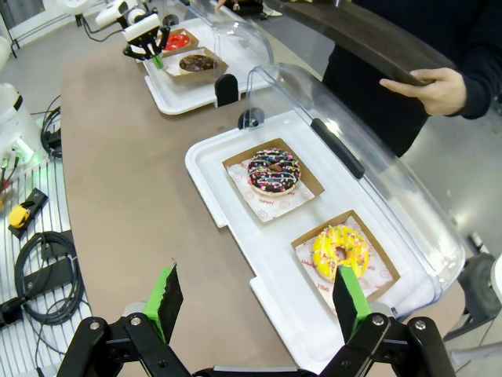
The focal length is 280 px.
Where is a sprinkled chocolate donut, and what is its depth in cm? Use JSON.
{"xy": [274, 173], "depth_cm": 48.7}
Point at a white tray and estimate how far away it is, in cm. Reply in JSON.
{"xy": [307, 327], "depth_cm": 38.4}
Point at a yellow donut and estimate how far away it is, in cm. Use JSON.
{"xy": [340, 239], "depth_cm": 42.8}
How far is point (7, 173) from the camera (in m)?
0.641
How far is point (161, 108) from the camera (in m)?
0.586
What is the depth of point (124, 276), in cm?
42.0
